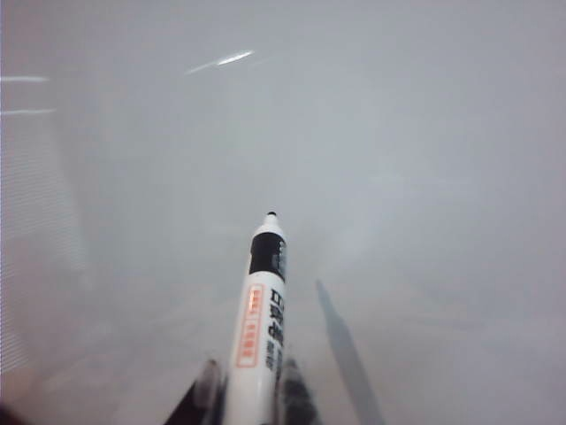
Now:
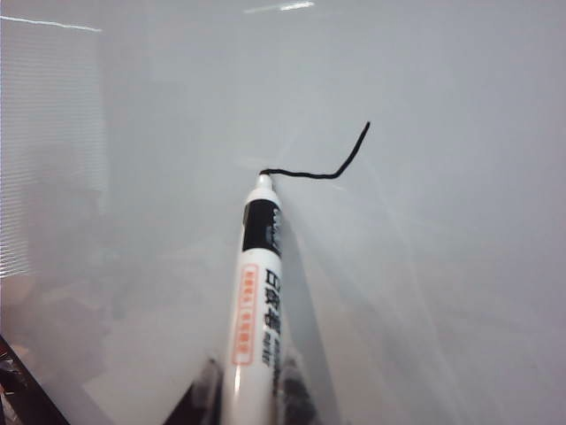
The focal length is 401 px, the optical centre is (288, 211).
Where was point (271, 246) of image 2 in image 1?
moved
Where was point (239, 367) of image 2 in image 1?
moved
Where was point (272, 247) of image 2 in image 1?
moved
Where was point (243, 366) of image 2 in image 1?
moved
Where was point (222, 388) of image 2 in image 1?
on the gripper
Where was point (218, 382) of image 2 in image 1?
on the gripper
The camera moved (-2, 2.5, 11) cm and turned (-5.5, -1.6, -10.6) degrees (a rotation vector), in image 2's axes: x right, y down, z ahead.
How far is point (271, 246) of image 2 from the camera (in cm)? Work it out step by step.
Same point in image 1: it moved, so can't triangulate
Depth ≈ 12.2 cm
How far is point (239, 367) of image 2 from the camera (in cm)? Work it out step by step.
Same point in image 1: it moved, so can't triangulate
Depth ≈ 9.2 cm
